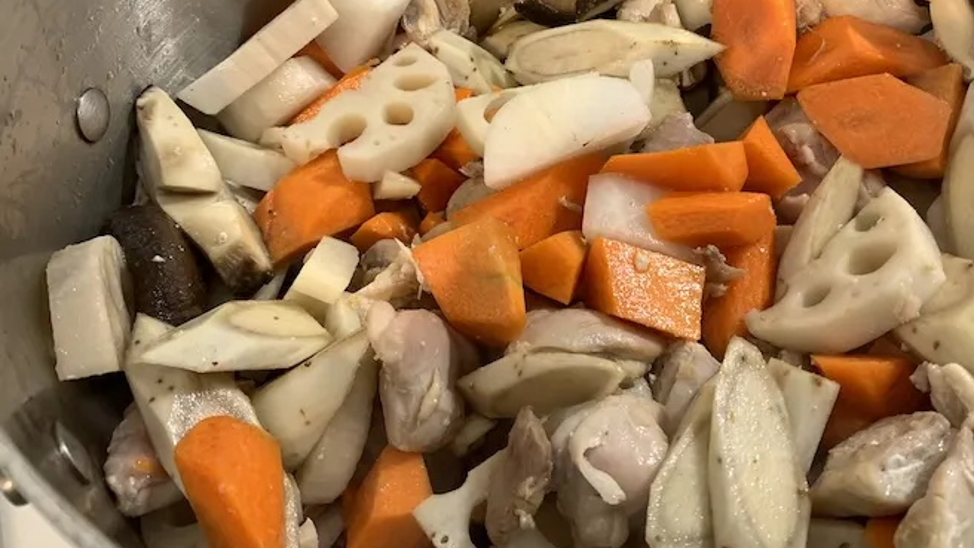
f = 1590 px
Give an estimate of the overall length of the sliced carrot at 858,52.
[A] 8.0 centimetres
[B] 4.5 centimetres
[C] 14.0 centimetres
B
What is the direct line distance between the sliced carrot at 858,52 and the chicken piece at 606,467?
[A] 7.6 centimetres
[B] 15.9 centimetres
B
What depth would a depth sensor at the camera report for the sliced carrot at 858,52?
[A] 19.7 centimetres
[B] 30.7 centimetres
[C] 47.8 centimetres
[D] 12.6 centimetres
C
